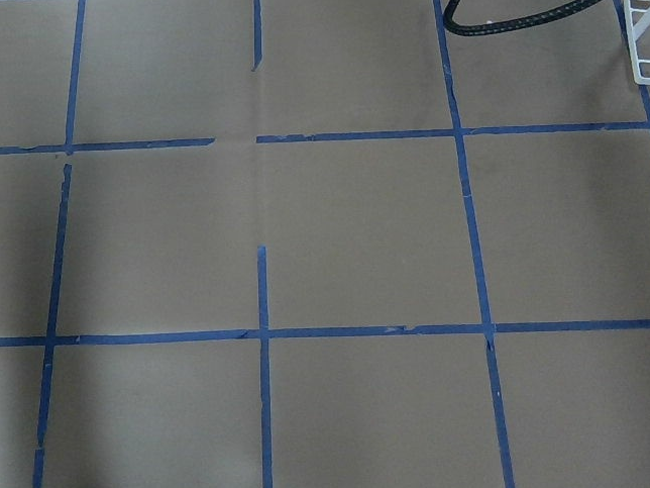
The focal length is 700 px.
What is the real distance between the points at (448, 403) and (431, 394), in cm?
2.0
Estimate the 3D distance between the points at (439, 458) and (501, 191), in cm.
30.9
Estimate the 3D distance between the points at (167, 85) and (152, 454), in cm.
44.3
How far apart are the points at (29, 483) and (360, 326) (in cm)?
38.7
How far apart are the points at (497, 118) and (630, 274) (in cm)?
23.1
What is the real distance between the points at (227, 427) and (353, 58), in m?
0.481
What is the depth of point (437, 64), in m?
0.912
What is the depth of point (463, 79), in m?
0.902
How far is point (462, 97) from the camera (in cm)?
89.7
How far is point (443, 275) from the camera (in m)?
0.800
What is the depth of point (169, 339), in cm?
78.8
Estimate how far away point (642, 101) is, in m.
0.873
